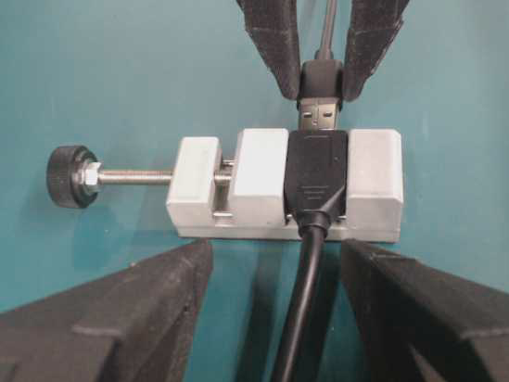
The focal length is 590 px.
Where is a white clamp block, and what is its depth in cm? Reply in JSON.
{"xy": [191, 194], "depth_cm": 16.1}
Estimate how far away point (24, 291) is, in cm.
17.3
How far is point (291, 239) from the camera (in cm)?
17.1
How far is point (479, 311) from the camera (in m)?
0.09
